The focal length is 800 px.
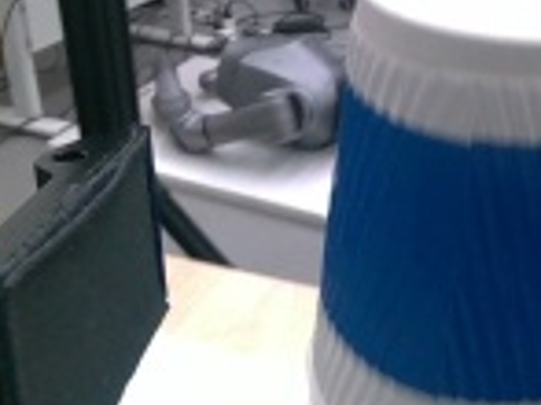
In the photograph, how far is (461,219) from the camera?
0.134 metres

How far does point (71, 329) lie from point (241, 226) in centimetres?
175.5

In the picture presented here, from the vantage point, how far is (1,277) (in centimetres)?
7.0

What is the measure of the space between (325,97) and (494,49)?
184.9 centimetres

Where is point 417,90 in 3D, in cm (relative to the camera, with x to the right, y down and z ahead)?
(2.5, -1.9, 13.0)

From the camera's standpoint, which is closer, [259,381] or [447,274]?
[447,274]

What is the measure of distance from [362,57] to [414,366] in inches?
2.32

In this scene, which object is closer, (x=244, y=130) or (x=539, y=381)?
(x=539, y=381)

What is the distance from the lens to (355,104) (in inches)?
5.77

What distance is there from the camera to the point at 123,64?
137.5 cm

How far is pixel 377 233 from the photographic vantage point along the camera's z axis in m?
0.146

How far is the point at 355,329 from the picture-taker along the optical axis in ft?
0.524

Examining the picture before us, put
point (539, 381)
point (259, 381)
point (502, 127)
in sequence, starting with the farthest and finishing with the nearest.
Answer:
point (259, 381), point (539, 381), point (502, 127)

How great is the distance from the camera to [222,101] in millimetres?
2187

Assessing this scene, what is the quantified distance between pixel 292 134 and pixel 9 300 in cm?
188.0

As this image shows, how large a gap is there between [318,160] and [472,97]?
187.4 centimetres

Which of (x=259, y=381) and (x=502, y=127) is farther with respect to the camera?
(x=259, y=381)

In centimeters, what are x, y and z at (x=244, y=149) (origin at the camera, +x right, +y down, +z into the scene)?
(-5.8, -13.7, 206.1)

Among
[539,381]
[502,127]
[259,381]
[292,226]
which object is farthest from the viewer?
[292,226]

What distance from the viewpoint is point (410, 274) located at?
144 mm

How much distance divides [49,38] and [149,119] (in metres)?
0.334

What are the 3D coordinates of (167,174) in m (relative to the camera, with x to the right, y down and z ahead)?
(-0.238, -0.068, 1.974)

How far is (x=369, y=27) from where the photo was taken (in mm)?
139
